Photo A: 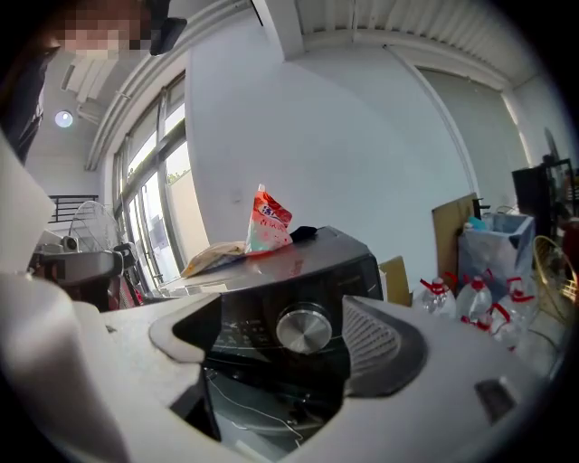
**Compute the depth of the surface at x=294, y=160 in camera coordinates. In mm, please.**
865

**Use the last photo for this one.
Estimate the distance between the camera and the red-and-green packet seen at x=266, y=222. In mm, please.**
434

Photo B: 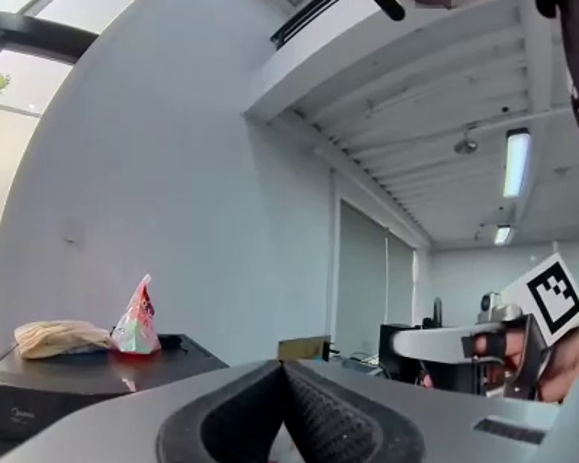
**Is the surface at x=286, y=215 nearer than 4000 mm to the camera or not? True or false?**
true

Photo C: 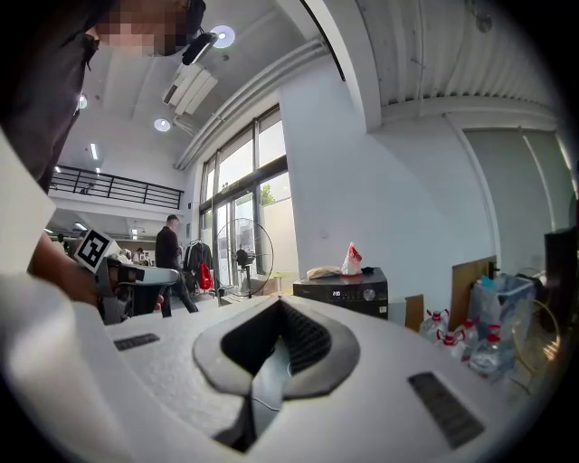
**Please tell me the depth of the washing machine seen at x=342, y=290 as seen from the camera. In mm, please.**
718

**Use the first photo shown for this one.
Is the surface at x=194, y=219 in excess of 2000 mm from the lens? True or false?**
false

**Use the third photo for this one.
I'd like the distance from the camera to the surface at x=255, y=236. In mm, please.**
2615

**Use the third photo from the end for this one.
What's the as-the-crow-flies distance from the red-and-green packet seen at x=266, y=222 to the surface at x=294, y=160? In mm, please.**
634

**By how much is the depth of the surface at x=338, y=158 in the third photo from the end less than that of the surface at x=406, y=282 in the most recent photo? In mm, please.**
250

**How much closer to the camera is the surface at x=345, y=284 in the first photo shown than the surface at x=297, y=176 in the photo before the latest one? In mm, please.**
1777

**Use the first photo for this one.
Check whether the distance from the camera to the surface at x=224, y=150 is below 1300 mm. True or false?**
true

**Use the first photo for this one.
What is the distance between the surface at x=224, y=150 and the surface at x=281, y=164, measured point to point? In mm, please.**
504

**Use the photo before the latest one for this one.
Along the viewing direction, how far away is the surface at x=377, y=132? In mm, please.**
1996

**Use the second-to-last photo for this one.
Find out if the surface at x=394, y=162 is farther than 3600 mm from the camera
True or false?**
false

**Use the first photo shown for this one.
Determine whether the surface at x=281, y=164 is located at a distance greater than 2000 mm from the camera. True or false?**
false

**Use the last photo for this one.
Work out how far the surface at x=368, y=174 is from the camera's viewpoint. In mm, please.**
1325

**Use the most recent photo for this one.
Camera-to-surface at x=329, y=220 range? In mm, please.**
1547

